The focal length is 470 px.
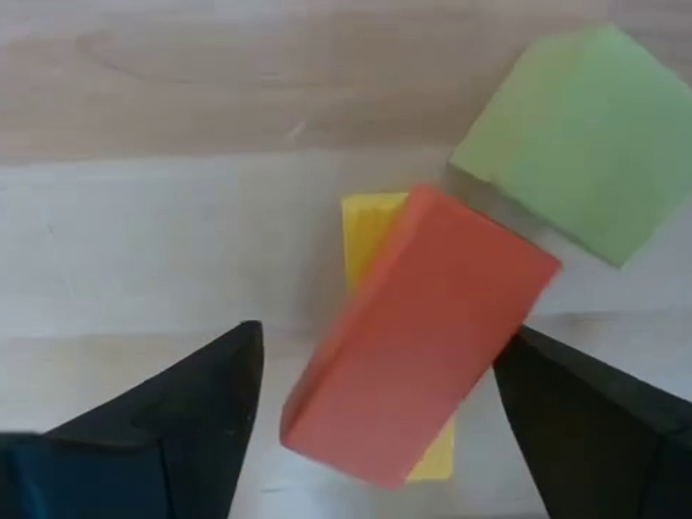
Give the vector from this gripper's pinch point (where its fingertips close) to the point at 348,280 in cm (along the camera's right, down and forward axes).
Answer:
(-0.7, -1.4, 1.1)

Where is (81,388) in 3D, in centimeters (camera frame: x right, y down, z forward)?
(-7.5, 3.7, 13.0)

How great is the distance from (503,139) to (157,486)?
0.085 meters

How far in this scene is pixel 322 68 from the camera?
0.104 metres

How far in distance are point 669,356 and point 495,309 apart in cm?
7.7

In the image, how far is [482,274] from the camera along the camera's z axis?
0.291 feet

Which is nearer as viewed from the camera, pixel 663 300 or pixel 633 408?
pixel 633 408

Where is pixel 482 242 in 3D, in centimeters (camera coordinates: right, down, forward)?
(2.5, -0.3, 8.7)

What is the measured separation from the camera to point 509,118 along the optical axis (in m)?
0.096

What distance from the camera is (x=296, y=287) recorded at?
0.122m

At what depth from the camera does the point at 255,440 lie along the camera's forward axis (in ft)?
0.451

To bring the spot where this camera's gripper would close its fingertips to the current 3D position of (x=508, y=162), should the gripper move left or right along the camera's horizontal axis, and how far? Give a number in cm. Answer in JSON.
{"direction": "right", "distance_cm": 2.3}

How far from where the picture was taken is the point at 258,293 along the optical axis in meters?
0.122

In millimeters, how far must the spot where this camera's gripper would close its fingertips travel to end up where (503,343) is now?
28

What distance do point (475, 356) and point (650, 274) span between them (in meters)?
0.063

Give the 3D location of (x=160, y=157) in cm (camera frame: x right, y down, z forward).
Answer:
(-4.4, -2.4, 10.9)

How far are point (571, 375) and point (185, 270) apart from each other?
0.090 meters

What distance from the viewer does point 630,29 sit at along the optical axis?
4.09 inches

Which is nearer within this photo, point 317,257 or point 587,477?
point 587,477

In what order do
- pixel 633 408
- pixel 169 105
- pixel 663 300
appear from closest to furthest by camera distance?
pixel 633 408 < pixel 169 105 < pixel 663 300

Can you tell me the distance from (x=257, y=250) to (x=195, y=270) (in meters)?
0.017

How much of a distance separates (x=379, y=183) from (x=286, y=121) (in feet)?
0.086

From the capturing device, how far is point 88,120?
0.106m

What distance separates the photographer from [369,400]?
9.6cm

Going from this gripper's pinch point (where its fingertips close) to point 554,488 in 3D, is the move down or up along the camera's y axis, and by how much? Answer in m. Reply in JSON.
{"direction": "down", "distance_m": 0.021}

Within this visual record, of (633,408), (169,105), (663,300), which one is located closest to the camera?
(633,408)

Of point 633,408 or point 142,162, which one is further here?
point 142,162
